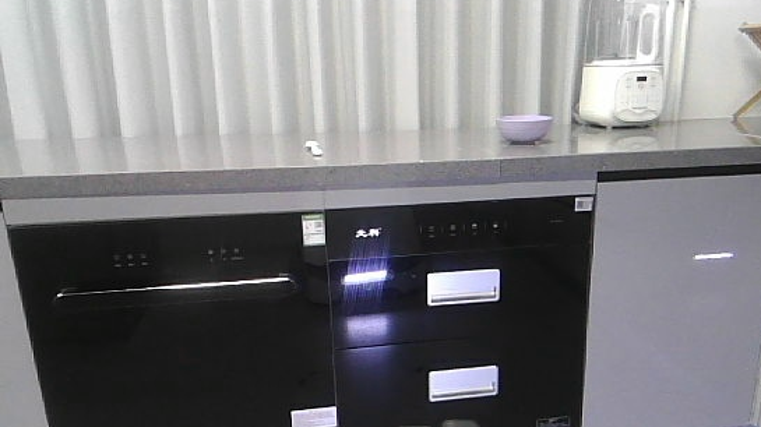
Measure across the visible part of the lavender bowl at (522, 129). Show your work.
Real size ~ 11.5 cm
Edges: (499, 129), (549, 129)
Apparent size = 549 - 499 = 50 px
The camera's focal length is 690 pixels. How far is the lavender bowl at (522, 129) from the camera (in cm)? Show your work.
Distance from the camera = focal length * real size / apparent size = 690 * 11.5 / 50 = 158.7 cm
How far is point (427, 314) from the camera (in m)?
1.506
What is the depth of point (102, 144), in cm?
171.1
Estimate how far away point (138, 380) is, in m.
1.417
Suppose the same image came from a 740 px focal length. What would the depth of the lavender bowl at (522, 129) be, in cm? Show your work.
Distance from the camera = focal length * real size / apparent size = 740 * 11.5 / 50 = 170.2 cm
